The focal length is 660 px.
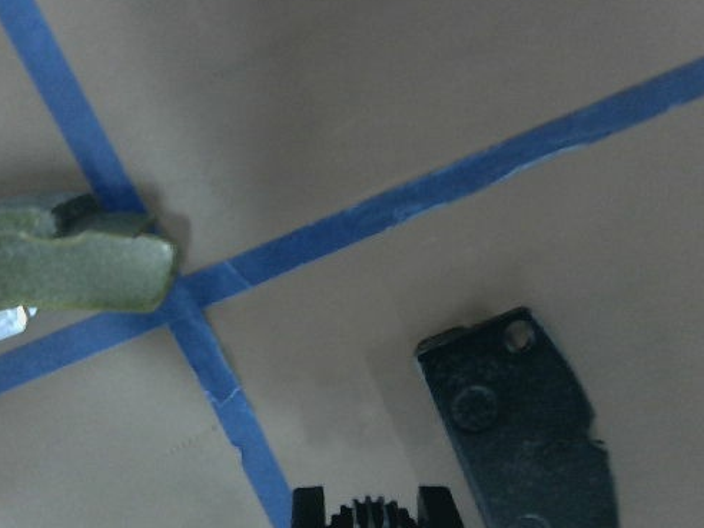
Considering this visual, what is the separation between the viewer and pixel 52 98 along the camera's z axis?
165mm

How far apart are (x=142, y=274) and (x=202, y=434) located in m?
0.057

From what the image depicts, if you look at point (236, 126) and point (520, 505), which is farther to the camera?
point (520, 505)

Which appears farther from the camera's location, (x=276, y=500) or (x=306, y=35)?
(x=276, y=500)

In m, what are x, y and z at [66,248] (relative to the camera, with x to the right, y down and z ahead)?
(-0.066, -0.004, 0.151)

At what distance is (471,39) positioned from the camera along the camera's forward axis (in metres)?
0.174

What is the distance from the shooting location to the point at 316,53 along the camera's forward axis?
170 mm

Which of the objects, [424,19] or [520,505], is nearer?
[424,19]

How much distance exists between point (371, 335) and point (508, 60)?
0.082 metres

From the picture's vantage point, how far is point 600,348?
19.7 cm

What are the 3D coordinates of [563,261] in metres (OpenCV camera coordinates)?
(0.059, -0.001, 0.190)

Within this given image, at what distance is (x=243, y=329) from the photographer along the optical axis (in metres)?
0.184

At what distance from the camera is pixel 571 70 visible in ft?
0.587

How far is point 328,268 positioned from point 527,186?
0.059 metres

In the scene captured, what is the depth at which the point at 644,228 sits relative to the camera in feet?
0.626

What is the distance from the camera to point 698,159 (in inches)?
7.42

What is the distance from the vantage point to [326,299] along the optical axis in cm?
18.5

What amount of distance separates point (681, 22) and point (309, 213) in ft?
0.361

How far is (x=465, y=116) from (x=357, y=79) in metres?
0.031

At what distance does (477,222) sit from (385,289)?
0.103 feet

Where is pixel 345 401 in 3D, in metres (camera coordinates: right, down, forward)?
(-0.002, 0.040, 0.192)
